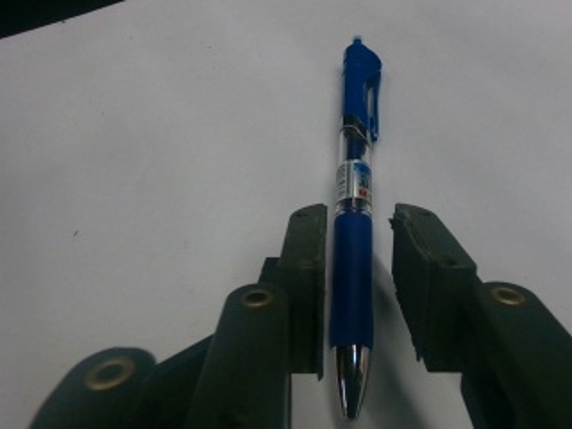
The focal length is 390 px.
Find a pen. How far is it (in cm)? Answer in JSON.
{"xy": [351, 335], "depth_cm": 8.4}
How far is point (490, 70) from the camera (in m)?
0.158
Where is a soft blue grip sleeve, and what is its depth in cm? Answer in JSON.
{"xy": [351, 254], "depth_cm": 9.4}
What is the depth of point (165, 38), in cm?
19.0
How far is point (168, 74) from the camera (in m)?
0.175
